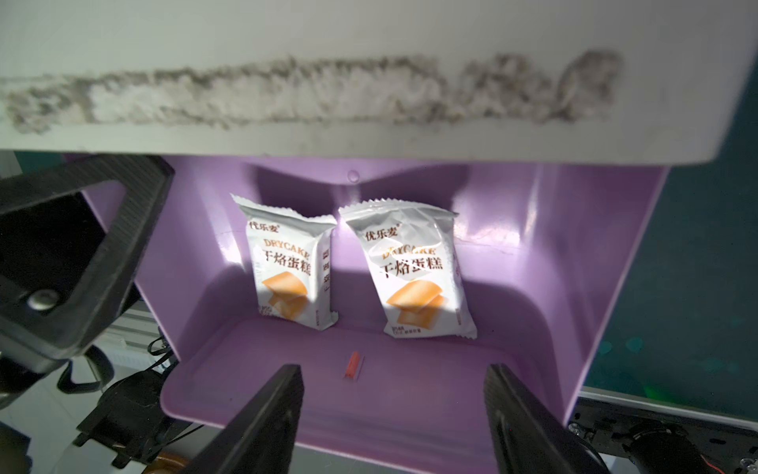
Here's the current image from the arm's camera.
how far forward along the gripper's pointing direction is the white packet at pixel 404,231 relative to the finger tips
(Unit: centimeters) around 6.5 centimeters
How far am I from the part-open purple drawer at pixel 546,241, measured at the fingertips? (Unit: centimeters) around 10.6 centimeters
need to line the fingers up with the white packet at pixel 404,231, which way, left or right? right
Along the gripper frame's vertical axis, how far is the white packet at pixel 404,231 from where the gripper points? (Unit: centimeters) 2.6 centimeters up
